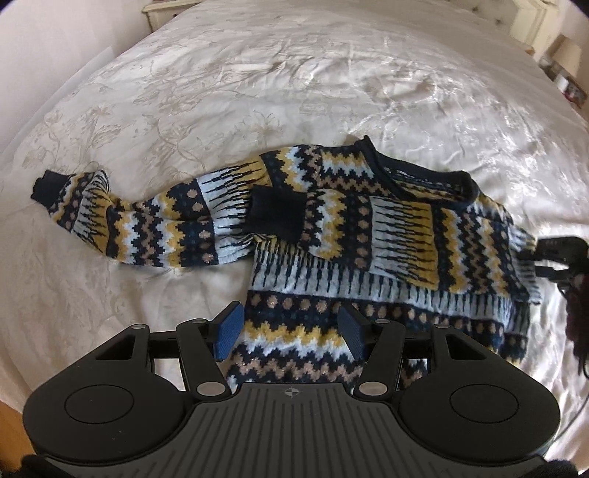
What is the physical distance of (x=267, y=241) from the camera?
28.8 cm

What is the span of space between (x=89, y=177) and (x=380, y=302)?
41.8cm

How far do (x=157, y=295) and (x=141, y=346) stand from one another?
0.208 m

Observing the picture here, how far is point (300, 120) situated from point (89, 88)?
0.470m

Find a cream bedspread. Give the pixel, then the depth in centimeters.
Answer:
[258, 81], 42.0 centimeters

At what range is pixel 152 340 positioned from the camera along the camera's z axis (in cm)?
8.4

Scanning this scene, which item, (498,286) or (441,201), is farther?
(441,201)

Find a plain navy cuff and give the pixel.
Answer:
(46,186)

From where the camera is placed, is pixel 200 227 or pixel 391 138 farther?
pixel 391 138

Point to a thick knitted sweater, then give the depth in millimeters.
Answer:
[368,235], 298 millimeters

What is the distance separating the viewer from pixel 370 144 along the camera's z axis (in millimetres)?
351

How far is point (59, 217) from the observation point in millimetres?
286

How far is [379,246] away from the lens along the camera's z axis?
29.4 cm

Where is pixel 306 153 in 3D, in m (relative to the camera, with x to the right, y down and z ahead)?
(0.019, -0.119, 0.339)

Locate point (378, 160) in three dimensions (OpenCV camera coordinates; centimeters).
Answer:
(11.8, -11.5, 34.5)

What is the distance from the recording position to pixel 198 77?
0.424 meters

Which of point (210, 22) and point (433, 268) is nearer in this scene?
point (433, 268)

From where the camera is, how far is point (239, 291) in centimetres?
27.3

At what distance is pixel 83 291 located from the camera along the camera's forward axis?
9.78 inches

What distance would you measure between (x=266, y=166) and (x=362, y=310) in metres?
0.202
